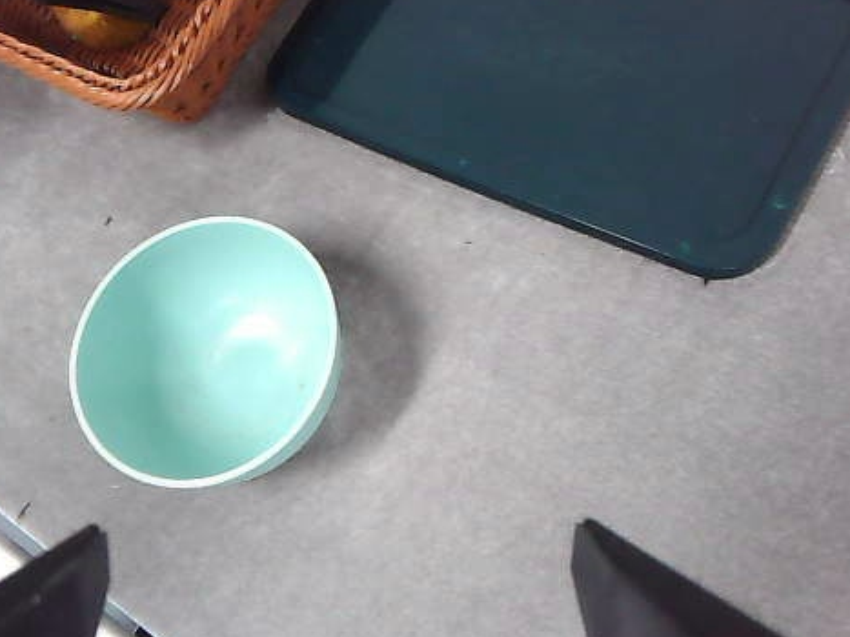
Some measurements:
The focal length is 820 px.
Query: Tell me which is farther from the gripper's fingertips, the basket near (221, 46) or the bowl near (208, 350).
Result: The basket.
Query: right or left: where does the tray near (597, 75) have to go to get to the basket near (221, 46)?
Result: Left.
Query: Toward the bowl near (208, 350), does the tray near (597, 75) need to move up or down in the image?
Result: Down.
